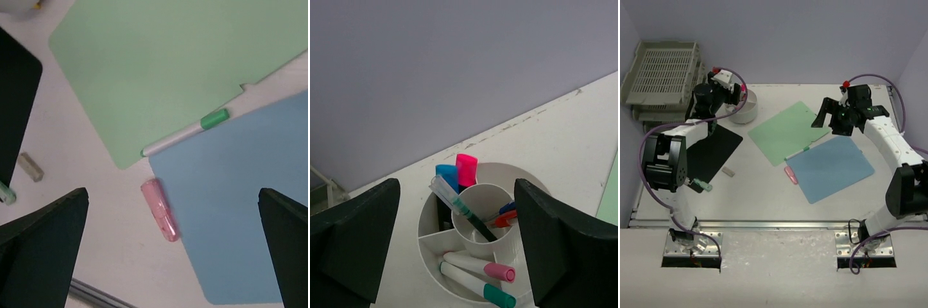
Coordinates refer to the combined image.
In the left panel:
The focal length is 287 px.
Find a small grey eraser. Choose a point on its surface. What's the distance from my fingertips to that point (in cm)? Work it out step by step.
Where the fingertips would meet: at (172, 197), depth ≈ 14.9 cm
Small grey eraser: at (31, 166), depth ≈ 47.3 cm
Forward = object depth − fingertip depth = 47.3 − 14.9 = 32.4 cm
Right of the fingertips ≈ -23.8 cm
Down from the fingertips ≈ 0.0 cm
Straight-line distance = √(forward² + right² + down²) = √(32.4² + (-23.8)² + 0.0²) = 40.2 cm
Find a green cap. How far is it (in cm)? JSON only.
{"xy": [215, 119], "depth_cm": 30.7}
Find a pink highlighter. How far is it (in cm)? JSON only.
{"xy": [159, 219], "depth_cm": 37.0}
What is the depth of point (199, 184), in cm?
34.3
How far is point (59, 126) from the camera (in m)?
0.434
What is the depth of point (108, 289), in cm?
46.7
